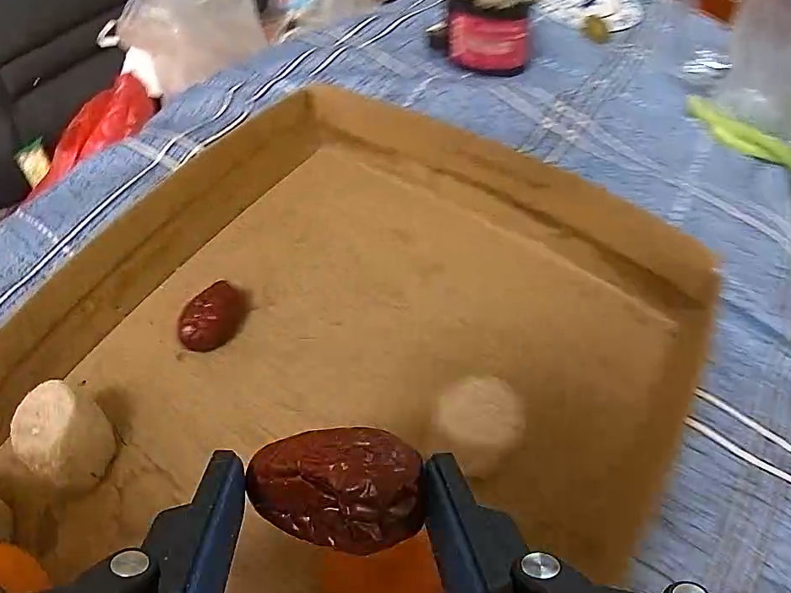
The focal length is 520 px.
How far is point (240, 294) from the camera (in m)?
0.195
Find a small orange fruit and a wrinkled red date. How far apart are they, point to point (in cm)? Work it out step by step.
Small orange fruit: pixel (0, 564), depth ≈ 11.9 cm
Wrinkled red date: pixel (334, 487), depth ≈ 10.3 cm
Offset across the image ≈ 10.5 cm
Depth offset = 11.9 − 10.3 = 1.6 cm
Straight-line distance = √(offset across the image² + depth offset²) = √(10.5² + 1.6²) = 10.6 cm
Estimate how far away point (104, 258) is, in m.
0.193
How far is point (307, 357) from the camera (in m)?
0.188
